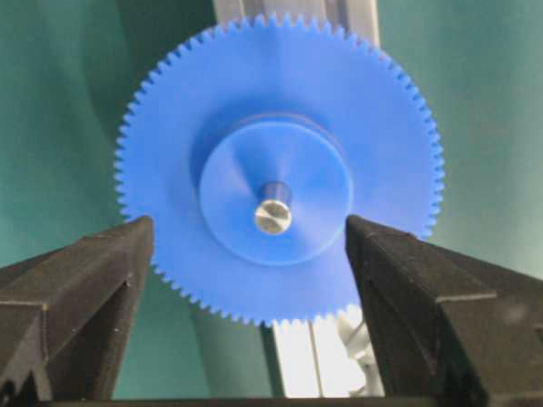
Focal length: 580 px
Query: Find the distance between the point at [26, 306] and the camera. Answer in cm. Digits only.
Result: 9.8
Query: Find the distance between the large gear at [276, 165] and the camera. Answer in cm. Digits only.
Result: 21.1
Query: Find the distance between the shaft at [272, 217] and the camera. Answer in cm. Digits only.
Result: 20.0
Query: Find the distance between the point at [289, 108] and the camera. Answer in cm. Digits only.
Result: 21.3
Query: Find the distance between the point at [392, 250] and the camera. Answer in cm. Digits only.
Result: 12.4
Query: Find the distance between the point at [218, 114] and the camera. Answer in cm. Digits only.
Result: 21.5
